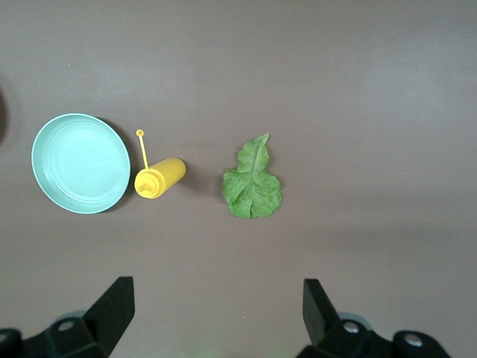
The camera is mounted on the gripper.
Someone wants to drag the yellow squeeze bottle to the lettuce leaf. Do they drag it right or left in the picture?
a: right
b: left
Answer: a
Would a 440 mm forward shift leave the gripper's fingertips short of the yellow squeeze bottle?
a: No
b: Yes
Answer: a
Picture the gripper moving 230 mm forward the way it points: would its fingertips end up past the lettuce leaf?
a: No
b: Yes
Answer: a
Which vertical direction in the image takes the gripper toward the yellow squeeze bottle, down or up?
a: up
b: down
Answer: a
